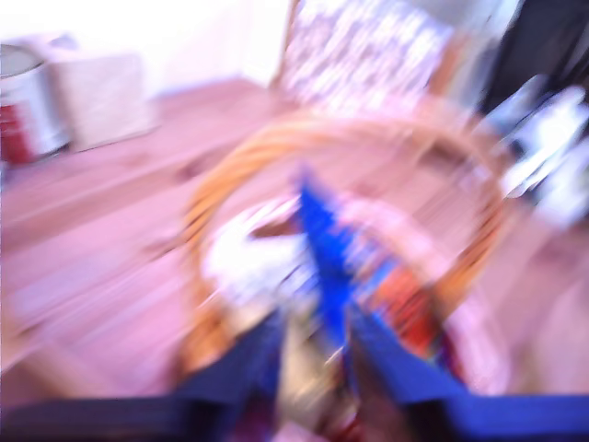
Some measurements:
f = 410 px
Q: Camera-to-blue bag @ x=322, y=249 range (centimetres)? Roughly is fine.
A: 23 centimetres
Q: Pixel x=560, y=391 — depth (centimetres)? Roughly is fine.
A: 35 centimetres
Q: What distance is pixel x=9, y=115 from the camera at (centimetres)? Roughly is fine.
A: 47 centimetres
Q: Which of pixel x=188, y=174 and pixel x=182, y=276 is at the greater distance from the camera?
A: Pixel x=188, y=174
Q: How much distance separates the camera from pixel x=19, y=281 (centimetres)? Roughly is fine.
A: 39 centimetres
